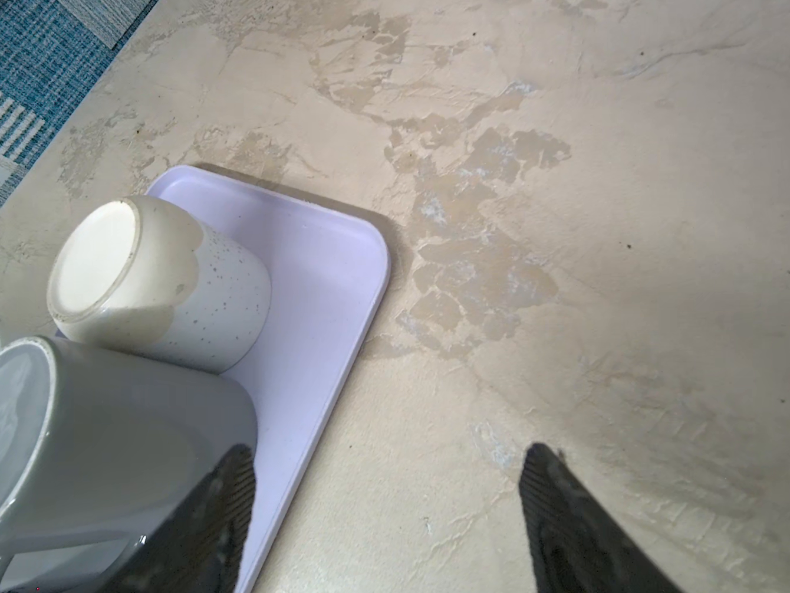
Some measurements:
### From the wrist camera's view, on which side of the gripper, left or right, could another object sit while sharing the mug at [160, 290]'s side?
Left

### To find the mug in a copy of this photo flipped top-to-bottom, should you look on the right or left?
Left

